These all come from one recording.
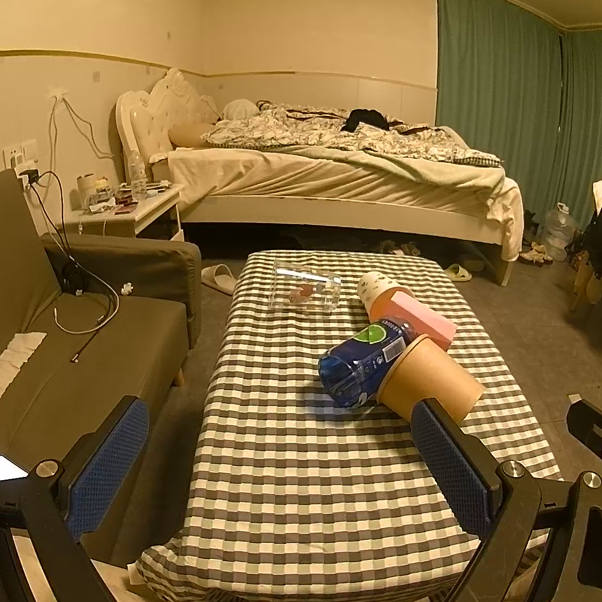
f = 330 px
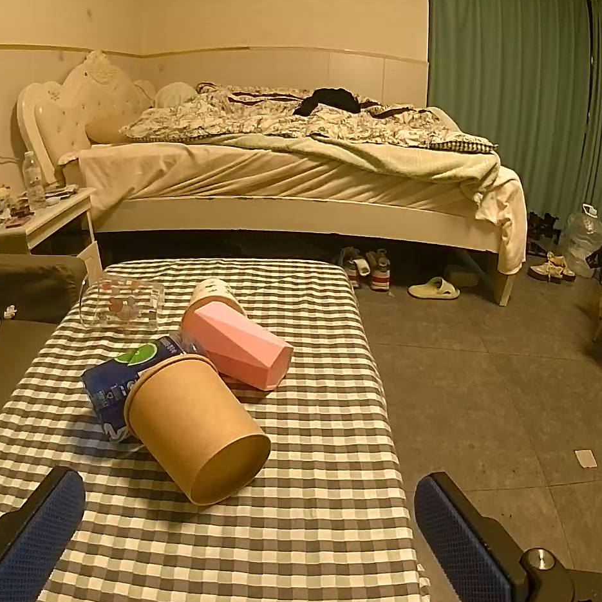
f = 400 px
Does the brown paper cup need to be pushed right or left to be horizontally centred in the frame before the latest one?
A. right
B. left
B. left

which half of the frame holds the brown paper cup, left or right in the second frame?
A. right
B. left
B. left

